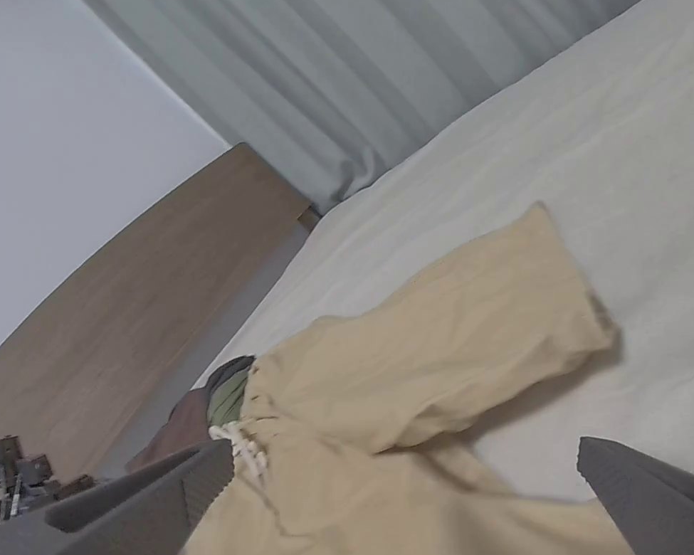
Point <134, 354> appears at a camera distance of 99.0 centimeters.
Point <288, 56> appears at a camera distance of 112.5 centimeters.
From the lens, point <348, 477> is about 26.2 centimeters away.
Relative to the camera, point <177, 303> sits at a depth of 111.9 centimeters.
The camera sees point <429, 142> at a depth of 107.9 centimeters.
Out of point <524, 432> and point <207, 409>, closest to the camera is point <524, 432>.
